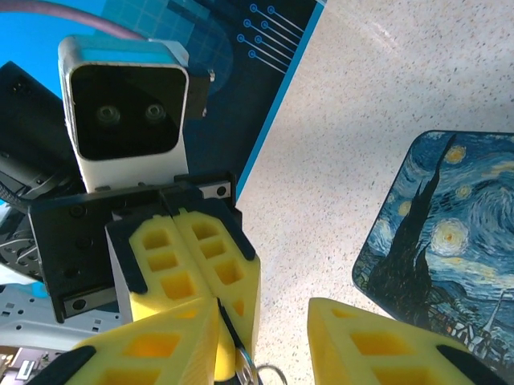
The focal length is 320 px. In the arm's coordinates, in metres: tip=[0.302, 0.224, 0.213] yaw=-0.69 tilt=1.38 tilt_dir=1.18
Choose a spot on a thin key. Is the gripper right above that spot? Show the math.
Thin key: pixel (234, 338)
Going straight down, the gripper lands at: (500, 374)
Gap right in the picture ~ -0.015 m
Gap up in the picture ~ -0.004 m
Picture right, in the arm's axes = (cos(yaw), sin(yaw)) = (cos(-0.69), sin(-0.69)) = (0.771, -0.637)
Picture up, in the arm's axes = (-sin(yaw), cos(yaw)) = (0.637, 0.771)
Move = gap right * picture right + gap up * picture up = -0.015 * (0.771, -0.637) + (-0.004) * (0.637, 0.771) = (-0.014, 0.006) m
Target = tip + move = (0.302, 0.224) + (-0.014, 0.006) = (0.288, 0.230) m
Length of the move = sqrt((-0.014)**2 + 0.006**2) = 0.015 m
Lined up (within 0.02 m)? 0.015 < 0.02, so yes
